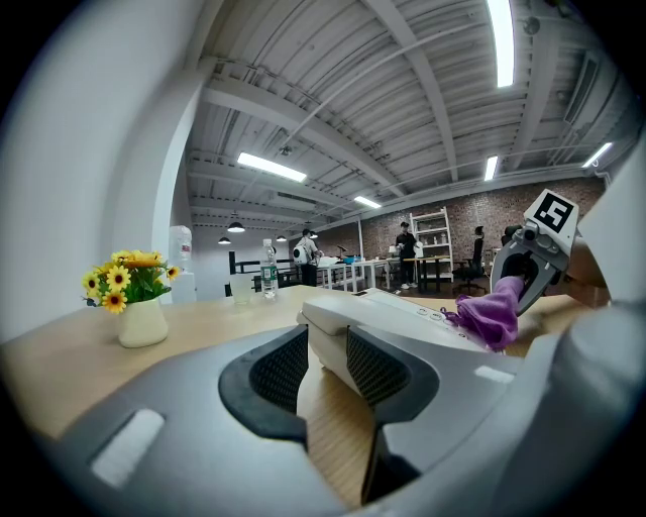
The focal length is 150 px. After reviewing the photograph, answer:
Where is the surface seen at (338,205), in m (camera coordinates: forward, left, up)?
(4.685, -0.463, 1.617)

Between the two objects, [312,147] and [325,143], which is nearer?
[325,143]

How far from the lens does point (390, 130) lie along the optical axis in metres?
2.048

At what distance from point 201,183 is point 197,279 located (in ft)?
10.057

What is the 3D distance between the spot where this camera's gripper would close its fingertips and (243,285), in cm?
47.9

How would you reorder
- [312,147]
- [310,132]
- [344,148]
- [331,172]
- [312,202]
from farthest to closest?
[312,202] → [331,172] → [312,147] → [344,148] → [310,132]

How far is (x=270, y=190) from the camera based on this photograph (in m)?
3.873

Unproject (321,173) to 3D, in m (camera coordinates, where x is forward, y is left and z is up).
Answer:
(3.348, 0.061, 1.973)

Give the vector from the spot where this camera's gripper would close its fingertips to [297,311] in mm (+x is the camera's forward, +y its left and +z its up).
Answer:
(294, 82, -100)

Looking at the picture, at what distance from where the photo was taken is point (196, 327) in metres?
0.259

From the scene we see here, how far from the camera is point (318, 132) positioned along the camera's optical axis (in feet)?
5.896

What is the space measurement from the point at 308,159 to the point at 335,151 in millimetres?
830

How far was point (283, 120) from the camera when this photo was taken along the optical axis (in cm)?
148.8

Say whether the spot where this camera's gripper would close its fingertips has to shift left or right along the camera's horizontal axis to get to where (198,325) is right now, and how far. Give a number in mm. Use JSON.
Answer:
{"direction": "left", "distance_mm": 292}

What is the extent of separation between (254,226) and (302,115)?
172.67 inches

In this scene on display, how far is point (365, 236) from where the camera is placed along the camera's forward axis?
500.1 cm

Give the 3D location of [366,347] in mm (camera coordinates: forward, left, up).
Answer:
(75, -24, -50)

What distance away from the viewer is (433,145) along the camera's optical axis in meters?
2.219

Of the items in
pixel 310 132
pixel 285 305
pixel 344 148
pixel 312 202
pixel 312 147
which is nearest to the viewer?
pixel 285 305

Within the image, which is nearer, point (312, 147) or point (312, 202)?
point (312, 147)

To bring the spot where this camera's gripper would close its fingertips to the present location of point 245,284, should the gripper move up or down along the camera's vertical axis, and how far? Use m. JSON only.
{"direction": "down", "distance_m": 0.045}

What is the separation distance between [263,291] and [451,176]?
15.540 ft

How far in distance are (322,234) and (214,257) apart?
3956 mm

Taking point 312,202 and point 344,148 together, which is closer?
point 344,148

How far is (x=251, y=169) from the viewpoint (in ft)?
9.396

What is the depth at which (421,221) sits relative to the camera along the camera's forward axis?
413.2 centimetres

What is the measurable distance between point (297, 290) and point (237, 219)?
544.7 cm
